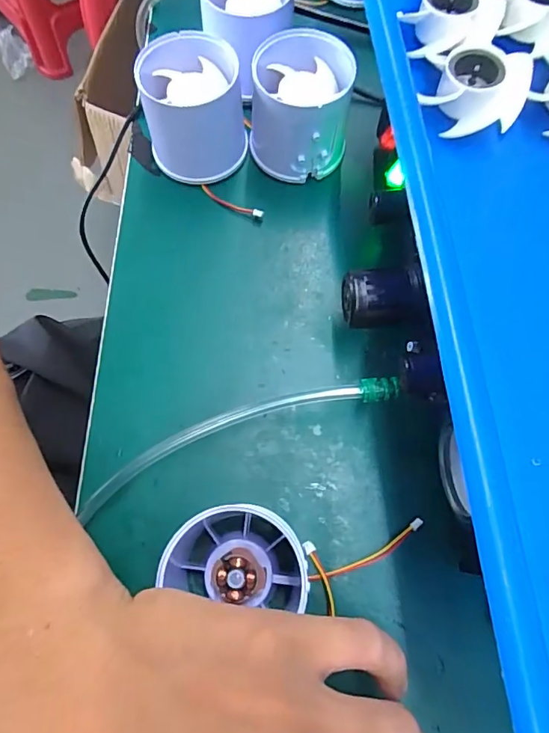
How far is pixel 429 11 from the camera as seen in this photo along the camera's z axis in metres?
0.21

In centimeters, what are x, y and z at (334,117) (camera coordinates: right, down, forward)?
(3.1, -12.6, 24.3)

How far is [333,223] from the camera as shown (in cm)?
27.2

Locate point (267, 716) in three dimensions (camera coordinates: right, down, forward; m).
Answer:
(-0.002, 0.091, 0.127)

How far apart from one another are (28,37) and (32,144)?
0.34 meters

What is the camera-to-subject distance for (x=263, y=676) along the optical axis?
0.13m

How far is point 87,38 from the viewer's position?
1.17m

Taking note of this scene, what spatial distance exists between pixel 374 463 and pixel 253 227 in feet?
0.47

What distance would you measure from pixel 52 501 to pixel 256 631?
8.2 cm

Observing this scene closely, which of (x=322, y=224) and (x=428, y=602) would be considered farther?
(x=322, y=224)

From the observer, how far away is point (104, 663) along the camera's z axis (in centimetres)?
12.9

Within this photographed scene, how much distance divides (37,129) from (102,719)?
174.0 cm

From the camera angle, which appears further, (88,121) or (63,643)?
(88,121)

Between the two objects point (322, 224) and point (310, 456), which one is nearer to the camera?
point (310, 456)

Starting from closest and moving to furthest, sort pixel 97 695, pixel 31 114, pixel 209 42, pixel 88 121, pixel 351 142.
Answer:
pixel 97 695
pixel 209 42
pixel 351 142
pixel 88 121
pixel 31 114

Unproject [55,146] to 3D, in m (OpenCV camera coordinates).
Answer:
(-0.689, -0.693, 1.512)

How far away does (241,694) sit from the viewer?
13.0 centimetres

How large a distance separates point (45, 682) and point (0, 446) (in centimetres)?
8.1

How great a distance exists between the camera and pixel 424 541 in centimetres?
21.5

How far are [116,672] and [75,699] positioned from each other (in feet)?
0.04

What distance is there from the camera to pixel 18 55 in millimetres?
1258

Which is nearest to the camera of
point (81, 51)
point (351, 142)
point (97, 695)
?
point (97, 695)

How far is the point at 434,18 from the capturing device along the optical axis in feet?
0.69
